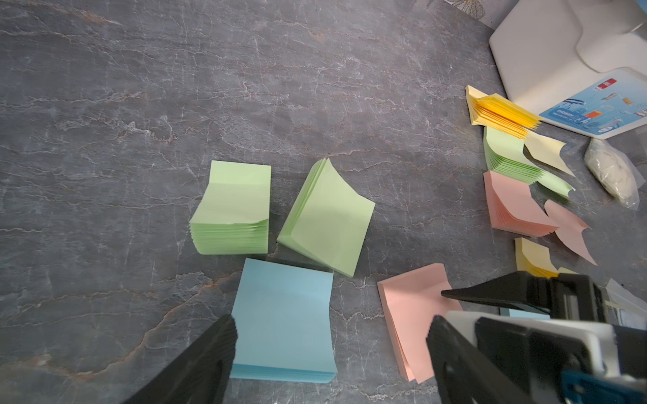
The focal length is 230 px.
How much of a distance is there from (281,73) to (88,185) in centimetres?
20.4

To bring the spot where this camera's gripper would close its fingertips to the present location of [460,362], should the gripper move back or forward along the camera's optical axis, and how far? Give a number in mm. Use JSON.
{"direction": "back", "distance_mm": 28}

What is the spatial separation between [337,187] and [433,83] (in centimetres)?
26.3

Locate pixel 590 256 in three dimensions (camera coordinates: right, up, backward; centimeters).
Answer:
(39.7, -7.9, -33.9)

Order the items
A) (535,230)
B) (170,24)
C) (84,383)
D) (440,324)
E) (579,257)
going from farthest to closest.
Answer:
(579,257), (535,230), (170,24), (84,383), (440,324)

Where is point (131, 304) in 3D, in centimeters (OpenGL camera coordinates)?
(-13.8, -6.8, -15.7)

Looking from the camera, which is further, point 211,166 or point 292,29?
point 292,29

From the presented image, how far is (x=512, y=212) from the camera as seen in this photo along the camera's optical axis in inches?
10.89

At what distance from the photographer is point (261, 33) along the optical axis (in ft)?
0.899

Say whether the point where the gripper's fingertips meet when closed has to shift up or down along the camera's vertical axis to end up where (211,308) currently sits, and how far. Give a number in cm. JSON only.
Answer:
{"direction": "down", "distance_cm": 2.7}

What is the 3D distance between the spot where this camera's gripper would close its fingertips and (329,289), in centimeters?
10.3

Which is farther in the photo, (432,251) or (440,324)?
(432,251)

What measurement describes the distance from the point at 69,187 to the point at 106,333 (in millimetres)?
104

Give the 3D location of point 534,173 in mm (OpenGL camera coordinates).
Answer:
(299, 36, -326)

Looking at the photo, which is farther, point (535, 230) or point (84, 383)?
point (535, 230)

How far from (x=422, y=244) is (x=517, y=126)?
27.5 cm

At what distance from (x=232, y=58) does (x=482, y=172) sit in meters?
0.351

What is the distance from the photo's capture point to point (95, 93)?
0.193m

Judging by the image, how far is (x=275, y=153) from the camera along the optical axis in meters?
0.229

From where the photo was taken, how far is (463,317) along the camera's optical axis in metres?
0.119

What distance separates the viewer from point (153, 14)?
0.772 ft

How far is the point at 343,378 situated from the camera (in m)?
0.184

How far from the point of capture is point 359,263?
0.221 m

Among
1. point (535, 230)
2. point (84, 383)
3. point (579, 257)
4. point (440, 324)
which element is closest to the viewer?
point (440, 324)

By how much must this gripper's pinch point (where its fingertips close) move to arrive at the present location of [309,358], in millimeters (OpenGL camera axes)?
(-13, -52, -61)

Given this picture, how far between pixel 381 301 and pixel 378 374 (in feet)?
0.181

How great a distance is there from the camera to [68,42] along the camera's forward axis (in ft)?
0.654
